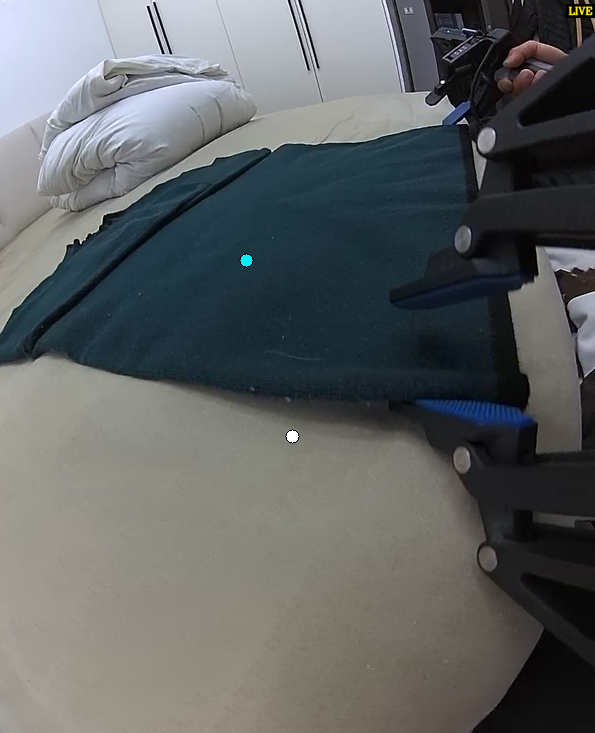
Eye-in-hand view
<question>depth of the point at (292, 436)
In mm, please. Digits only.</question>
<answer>116</answer>
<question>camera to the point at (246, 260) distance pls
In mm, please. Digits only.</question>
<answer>207</answer>
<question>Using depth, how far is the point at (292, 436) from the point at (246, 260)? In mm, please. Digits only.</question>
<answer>132</answer>
